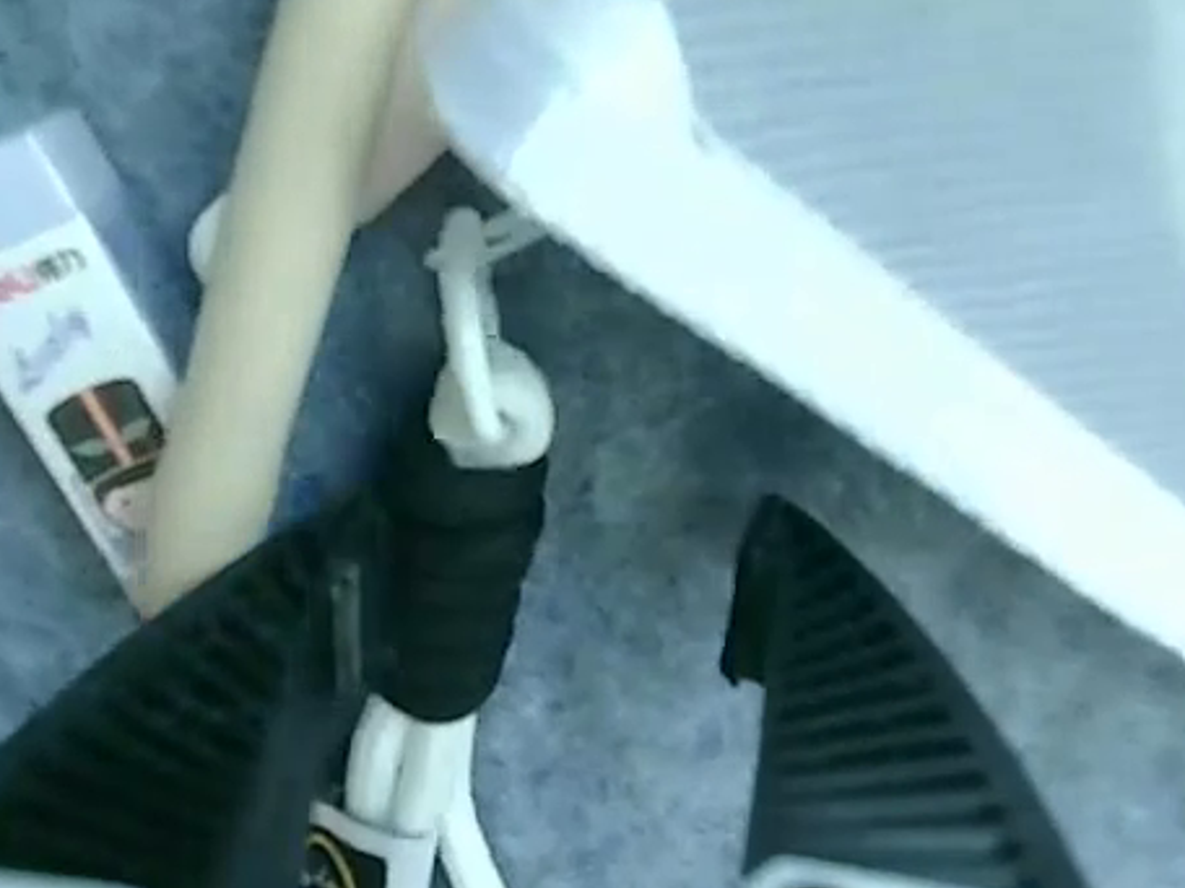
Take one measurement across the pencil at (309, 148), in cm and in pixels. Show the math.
Physical size: about 1.1 cm
Edge pixels: (244, 131), (362, 163)
Size in pixels = sqrt((362 - 244)^2 + (163 - 131)^2) = 122 px
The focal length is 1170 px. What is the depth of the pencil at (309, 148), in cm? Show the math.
Depth = focal length * physical size / size in pixels = 1170 * 1.1 / 122 = 10.5 cm
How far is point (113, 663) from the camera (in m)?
0.097
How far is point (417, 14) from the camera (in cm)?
10.3
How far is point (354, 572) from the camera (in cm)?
11.0
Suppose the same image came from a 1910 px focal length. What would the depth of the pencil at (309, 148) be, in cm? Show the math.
Depth = focal length * physical size / size in pixels = 1910 * 1.1 / 122 = 17.2 cm
